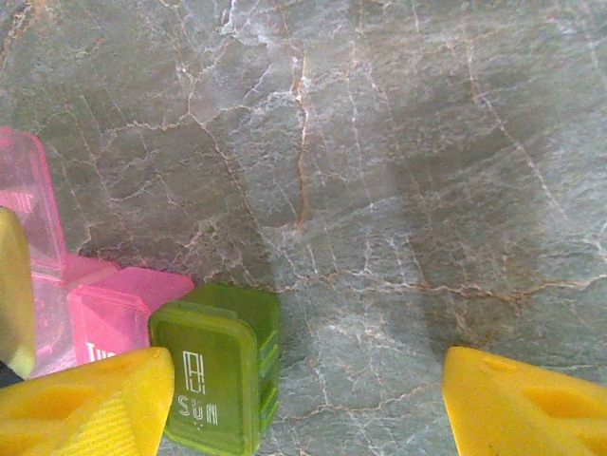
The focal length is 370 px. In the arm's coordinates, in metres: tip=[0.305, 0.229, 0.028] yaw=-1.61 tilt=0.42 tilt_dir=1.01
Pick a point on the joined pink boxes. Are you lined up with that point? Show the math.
Joined pink boxes: pixel (114, 318)
Spot straight below the gripper: (324, 339)
Error right in the picture ≈ -0.052 m
Error up in the picture ≈ 0.008 m
Picture right, in the arm's axes = (cos(yaw), sin(yaw)) = (cos(-1.61), sin(-1.61)) = (-0.039, -0.999)
Picture up, in the arm's axes = (-sin(yaw), cos(yaw)) = (0.999, -0.039)
Move = error right × picture right + error up × picture up = -0.052 × (-0.039, -0.999) + 0.008 × (0.999, -0.039) = (0.010, 0.052) m
Target = tip + move = (0.305, 0.229) + (0.010, 0.052) = (0.315, 0.281) m
Length of the move = √(0.010² + 0.052²) = 0.053 m
Lined up (within 0.02 m)? 0.053 ≥ 0.02, so no
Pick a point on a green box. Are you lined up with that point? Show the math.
Green box: pixel (213, 375)
Spot straight below the gripper: (324, 339)
Error right in the picture ≈ -0.020 m
Error up in the picture ≈ 0.000 m
Picture right, in the arm's axes = (cos(yaw), sin(yaw)) = (cos(-1.61), sin(-1.61)) = (-0.039, -0.999)
Picture up, in the arm's axes = (-sin(yaw), cos(yaw)) = (0.999, -0.039)
Move = error right × picture right + error up × picture up = -0.020 × (-0.039, -0.999) + 0.000 × (0.999, -0.039) = (0.001, 0.020) m
Target = tip + move = (0.305, 0.229) + (0.001, 0.020) = (0.306, 0.249) m
Length of the move = √(0.001² + 0.020²) = 0.02002 m
Lined up (within 0.02 m)? 0.02002 ≥ 0.02, so no
